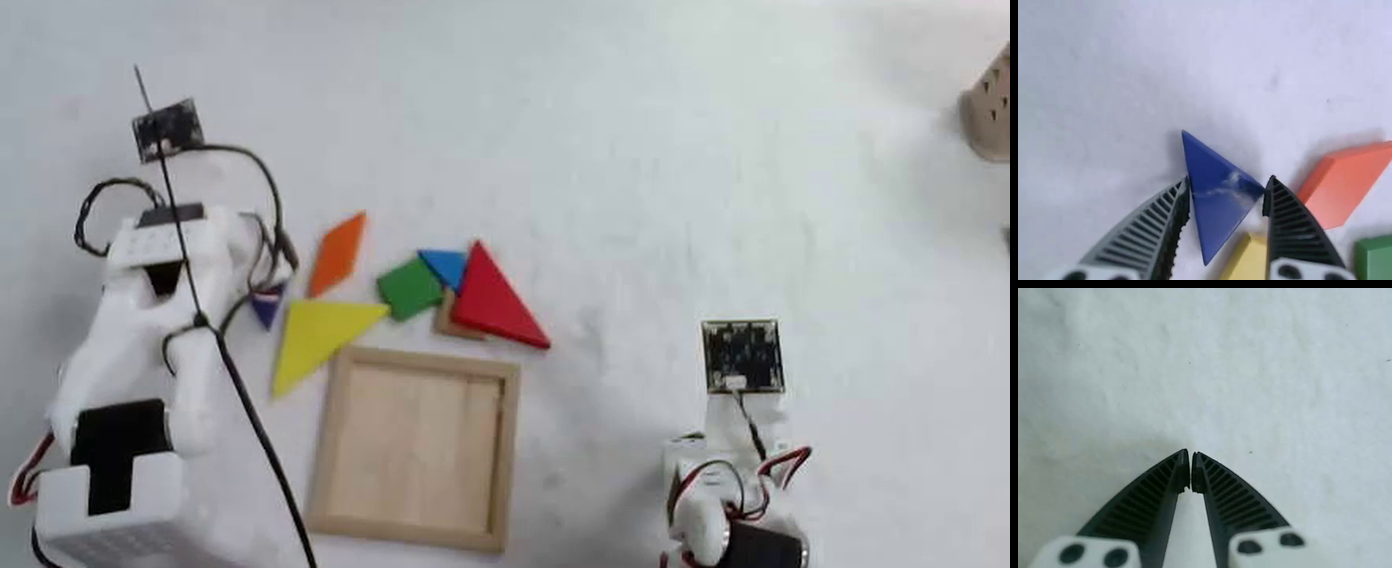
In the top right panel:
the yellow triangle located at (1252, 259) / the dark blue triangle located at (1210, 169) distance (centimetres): 5.0
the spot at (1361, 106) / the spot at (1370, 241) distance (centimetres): 7.0
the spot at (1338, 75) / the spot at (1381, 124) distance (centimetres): 3.2
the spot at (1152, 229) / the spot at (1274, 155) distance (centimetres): 6.7
